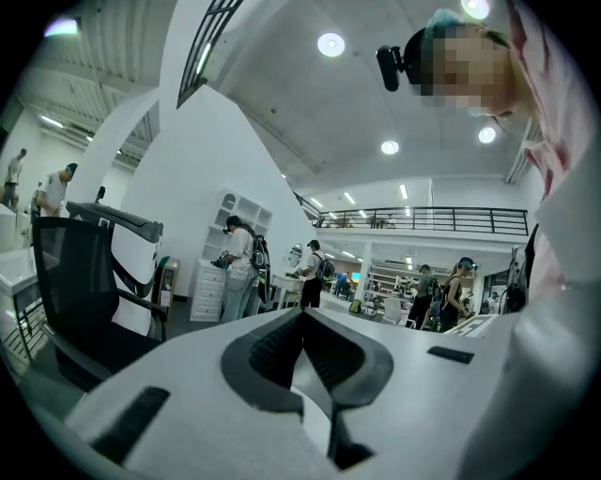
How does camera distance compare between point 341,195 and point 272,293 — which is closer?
point 272,293

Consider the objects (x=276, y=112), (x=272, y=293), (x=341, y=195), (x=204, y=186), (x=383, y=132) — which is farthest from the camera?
(x=341, y=195)

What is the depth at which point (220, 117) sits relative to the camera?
181.5 cm

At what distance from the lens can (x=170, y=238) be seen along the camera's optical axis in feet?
5.151

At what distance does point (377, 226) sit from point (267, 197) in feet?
15.044

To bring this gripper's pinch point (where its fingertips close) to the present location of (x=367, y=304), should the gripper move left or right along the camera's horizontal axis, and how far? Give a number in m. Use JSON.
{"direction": "right", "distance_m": 2.107}

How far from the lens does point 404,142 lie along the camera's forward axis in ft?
12.063

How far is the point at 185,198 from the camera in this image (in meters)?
1.669

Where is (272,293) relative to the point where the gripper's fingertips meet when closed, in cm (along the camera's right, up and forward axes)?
(-49.9, -96.4, 236.8)

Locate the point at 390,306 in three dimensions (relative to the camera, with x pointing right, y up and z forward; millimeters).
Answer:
(1570, -1172, 2074)

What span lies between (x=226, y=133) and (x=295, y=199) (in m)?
1.920

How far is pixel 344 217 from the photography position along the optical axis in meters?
5.951

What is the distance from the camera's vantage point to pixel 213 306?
61.09 inches

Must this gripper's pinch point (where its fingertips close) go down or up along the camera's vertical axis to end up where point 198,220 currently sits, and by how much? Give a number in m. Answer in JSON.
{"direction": "up", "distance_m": 0.321}

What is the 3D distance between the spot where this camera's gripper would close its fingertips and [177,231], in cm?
230.6

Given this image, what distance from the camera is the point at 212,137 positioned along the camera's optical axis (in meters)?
1.804

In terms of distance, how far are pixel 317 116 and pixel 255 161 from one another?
361.3cm

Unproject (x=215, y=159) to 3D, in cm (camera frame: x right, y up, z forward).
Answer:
(-134.3, 126.7, 189.9)

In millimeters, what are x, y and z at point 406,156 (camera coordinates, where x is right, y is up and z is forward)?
(4013, 3125, 4134)

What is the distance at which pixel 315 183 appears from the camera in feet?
23.196

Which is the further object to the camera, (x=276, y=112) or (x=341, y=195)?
(x=341, y=195)

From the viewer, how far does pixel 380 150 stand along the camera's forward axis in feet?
14.633

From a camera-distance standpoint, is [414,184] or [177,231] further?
[414,184]

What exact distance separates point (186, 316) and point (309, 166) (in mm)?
7276

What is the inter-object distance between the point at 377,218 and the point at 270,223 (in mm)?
4465

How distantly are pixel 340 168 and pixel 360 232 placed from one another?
3483 mm

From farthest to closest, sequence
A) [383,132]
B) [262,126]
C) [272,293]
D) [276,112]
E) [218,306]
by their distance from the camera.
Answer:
[262,126] > [276,112] > [383,132] > [272,293] > [218,306]
